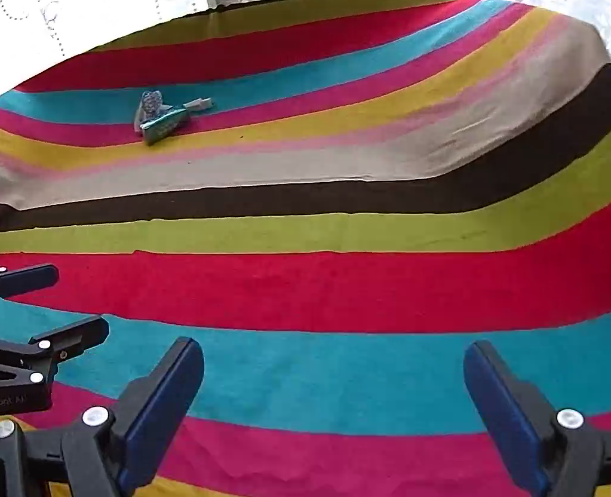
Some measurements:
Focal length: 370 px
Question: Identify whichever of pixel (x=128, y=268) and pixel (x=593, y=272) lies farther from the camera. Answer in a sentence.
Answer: That's pixel (x=128, y=268).

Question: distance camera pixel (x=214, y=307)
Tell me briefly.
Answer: 25.1 cm or so.

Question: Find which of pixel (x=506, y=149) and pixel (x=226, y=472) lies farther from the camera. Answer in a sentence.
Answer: Pixel (x=506, y=149) is more distant.

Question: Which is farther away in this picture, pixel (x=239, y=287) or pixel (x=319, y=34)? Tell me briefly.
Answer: Probably pixel (x=319, y=34).

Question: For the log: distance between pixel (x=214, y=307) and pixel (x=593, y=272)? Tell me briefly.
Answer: Best guess: 26.4 cm.

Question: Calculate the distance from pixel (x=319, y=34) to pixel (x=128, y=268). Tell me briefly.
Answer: Close to 38.9 cm.

